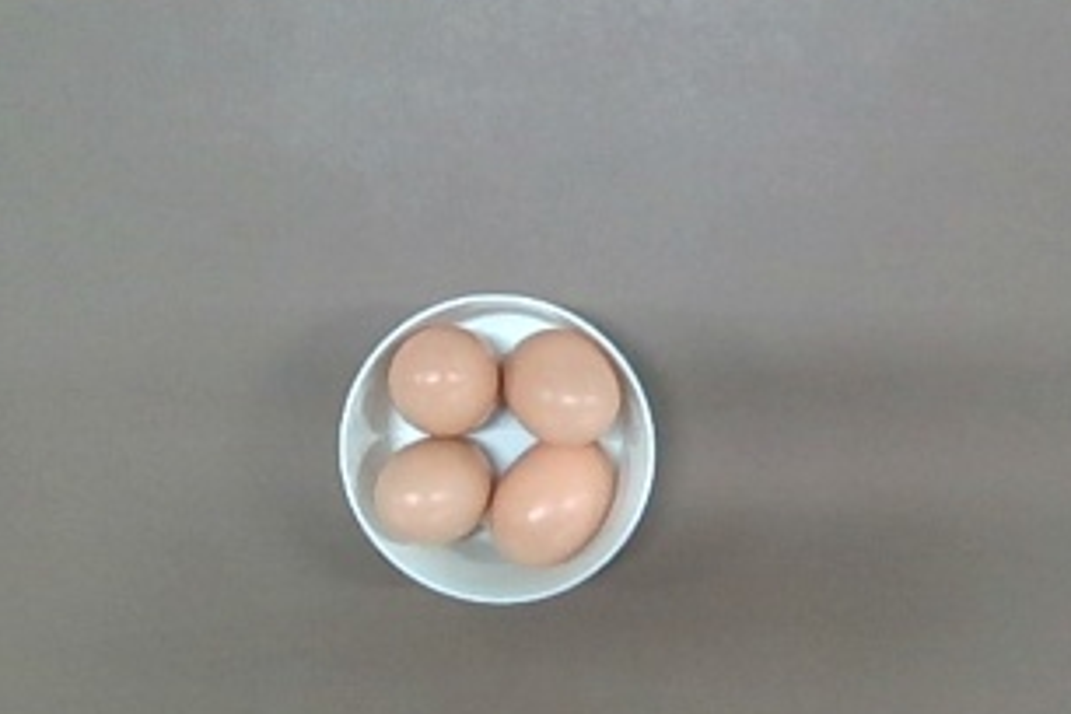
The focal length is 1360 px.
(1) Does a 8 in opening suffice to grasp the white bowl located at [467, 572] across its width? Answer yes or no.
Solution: yes
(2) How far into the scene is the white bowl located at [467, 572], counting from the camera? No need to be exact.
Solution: 21 in or so.
